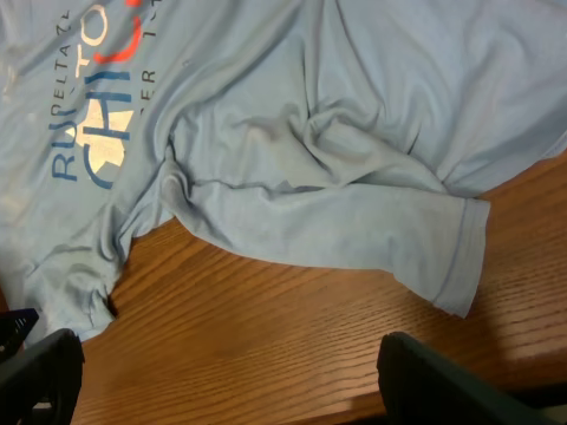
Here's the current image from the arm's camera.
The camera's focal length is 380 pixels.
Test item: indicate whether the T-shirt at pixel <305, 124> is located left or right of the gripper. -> Right, no doubt.
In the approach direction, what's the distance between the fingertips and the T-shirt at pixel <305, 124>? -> 23.4 centimetres or so.
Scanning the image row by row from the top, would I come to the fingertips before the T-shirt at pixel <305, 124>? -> No.
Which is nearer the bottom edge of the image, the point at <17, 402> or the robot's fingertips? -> The point at <17, 402> is closer to the bottom edge than the robot's fingertips.
